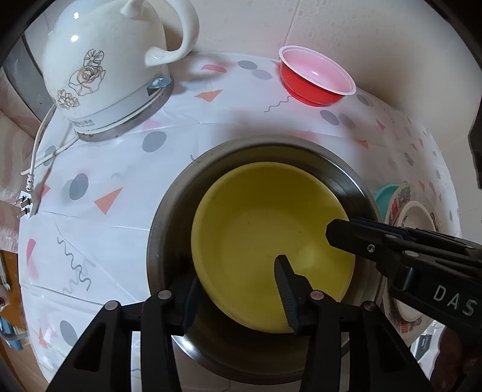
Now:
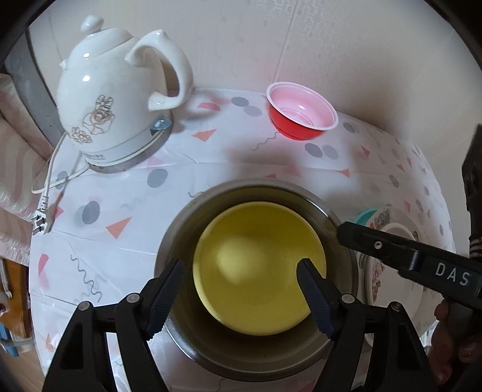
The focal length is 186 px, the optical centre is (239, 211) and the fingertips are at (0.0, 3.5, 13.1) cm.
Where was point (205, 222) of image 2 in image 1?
[208, 186]
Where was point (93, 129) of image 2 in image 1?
[80, 89]
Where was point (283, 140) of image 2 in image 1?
[297, 105]
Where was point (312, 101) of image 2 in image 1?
[326, 67]
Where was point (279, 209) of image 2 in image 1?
[295, 171]
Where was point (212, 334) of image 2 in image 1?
[220, 329]
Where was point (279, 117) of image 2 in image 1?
[293, 78]
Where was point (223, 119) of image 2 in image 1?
[229, 81]
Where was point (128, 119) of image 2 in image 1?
[121, 76]
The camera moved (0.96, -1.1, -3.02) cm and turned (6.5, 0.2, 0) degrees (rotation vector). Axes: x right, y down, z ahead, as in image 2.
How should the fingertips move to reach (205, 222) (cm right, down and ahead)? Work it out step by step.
Match in image 1: (208, 186)
Lens distortion: small
With the camera's turn undone = (208, 186) rotated by (-6.5, -0.2, 0) degrees = (208, 207)
Disparity in y = 207 - 222 = -15 px
Pixels from centre = 207 - 211 = -4 px
Depth = (focal length * move down - pixels from centre * move ahead) / disparity = (186 * (-1.1) - (-4) * (-3.02)) / (-15) = (-204.6 - 12.08) / (-15) = -216.68 / (-15) = 14.4 cm
Right of the camera = (x - centre x) * depth / focal length = (205 - 239) * 14.4 / 186 = -2.6 cm
Down from the camera = (y - centre y) * depth / focal length = (222 - 211) * 14.4 / 186 = 0.9 cm
Offset = (right, down, depth) - fingertips = (-2.6, 0.9, 14.4) - (0.0, 3.5, 13.1) = (-2.6, -2.6, 1.3) cm
Between the fingers? no
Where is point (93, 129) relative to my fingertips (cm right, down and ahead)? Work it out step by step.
Match in image 1: (80, 89)
Lens distortion: too large to triangulate
Estimated depth ≈ 12.6 cm
Right of the camera ≈ -14.2 cm
Down from the camera ≈ -8.0 cm
Offset = (right, down, depth) - fingertips = (-14.2, -8.0, 12.6) - (0.0, 3.5, 13.1) = (-14.2, -11.5, -0.5) cm
Between the fingers? no
